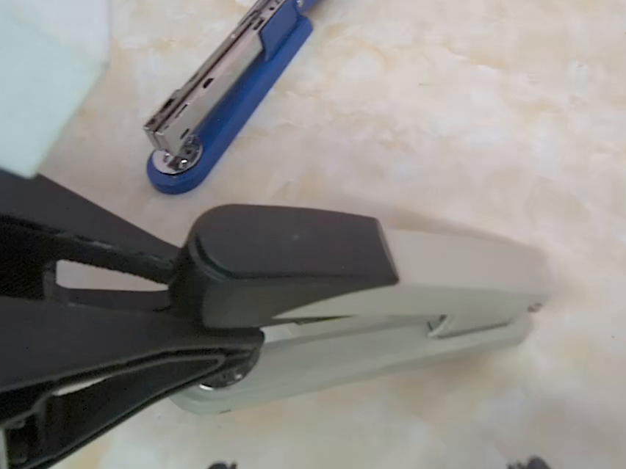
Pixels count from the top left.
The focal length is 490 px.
**Range to pixel (339,282), in centimeters? A rough figure will do. Tell me briefly.**
Roughly 15 cm.

**Compared to pixel (323,290), how much farther from the lens is pixel (186,219), in centimeters? A rough figure will do. Tell me briefly.**
About 14 cm.

**Now determine: pixel (256,28) or pixel (485,306), which is farther from the camera? Tell me briefly.**
The farther one is pixel (256,28).

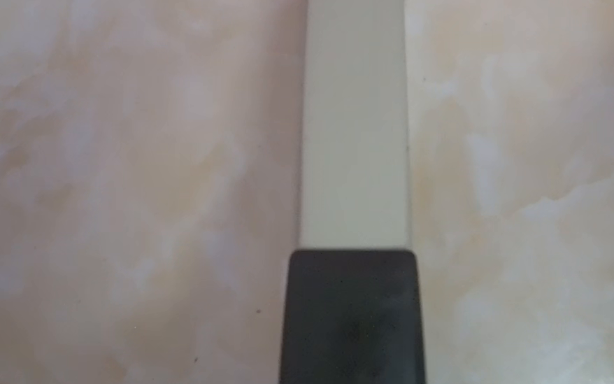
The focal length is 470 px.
**Range to pixel (220,344), in centimeters? A rough figure will do. Tell me briefly.**
Roughly 14 cm.

**Compared to pixel (342,253), how much farther from the lens is pixel (22,314), in centimeters? A rough figure will do. Tell me briefly.**
About 6 cm.

**Now determine: pixel (584,254) or pixel (54,87), which is farther from the camera? Tell me briefly.**
The farther one is pixel (54,87).

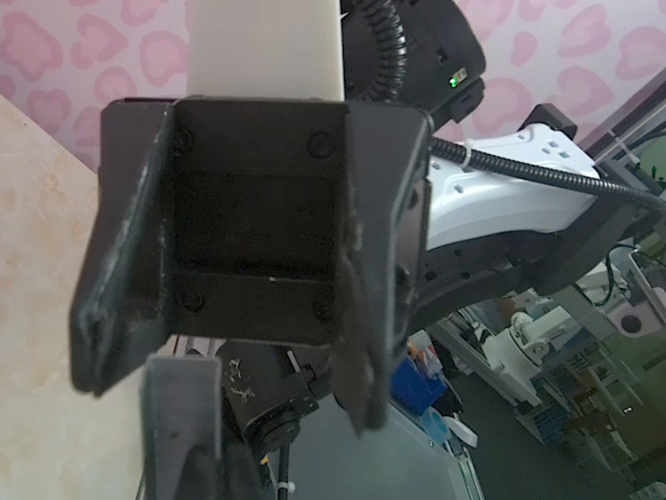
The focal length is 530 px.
**Range to pixel (292,194), in centimeters? A rough figure will do. Tell me briefly.**
Roughly 16 cm.

**Compared to pixel (100,345), how much farther from the lens is pixel (441,494), in centimeters? A rough figure will do. Tell me briefly.**
About 77 cm.

**Now determine: pixel (504,105) or pixel (7,473), which is farther from the camera? Tell me briefly.**
The farther one is pixel (504,105).

